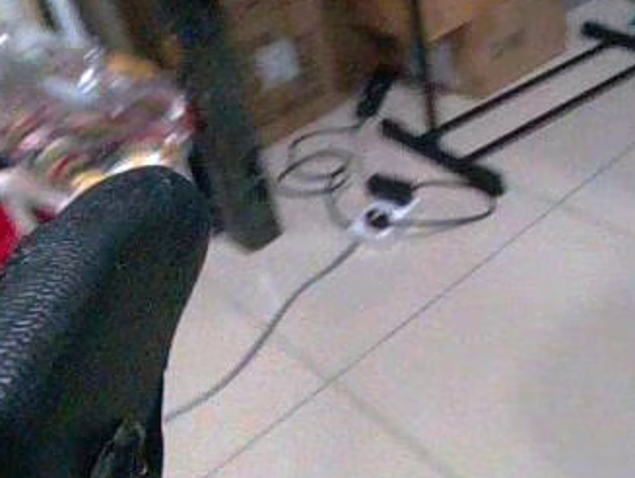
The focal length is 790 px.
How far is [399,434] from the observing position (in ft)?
3.631

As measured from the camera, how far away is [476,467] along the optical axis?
1044 mm

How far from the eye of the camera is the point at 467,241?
4.523 ft

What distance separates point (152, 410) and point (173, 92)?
1282mm

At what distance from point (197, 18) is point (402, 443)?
71.6cm

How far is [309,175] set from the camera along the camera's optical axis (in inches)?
64.65

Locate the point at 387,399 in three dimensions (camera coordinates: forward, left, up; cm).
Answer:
(115.7, -10.4, -22.7)

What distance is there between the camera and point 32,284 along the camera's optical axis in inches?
2.78

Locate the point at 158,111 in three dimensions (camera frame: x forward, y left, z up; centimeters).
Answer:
(130.3, 25.5, 20.9)

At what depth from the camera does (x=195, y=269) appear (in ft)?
0.346

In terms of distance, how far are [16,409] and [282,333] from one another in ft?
4.091

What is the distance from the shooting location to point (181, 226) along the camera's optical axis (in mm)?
97

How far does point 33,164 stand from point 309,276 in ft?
1.586

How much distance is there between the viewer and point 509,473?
1.026 meters

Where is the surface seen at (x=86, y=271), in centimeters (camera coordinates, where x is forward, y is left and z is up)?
(7.1, 2.0, -0.3)

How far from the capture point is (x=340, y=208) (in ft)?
5.015
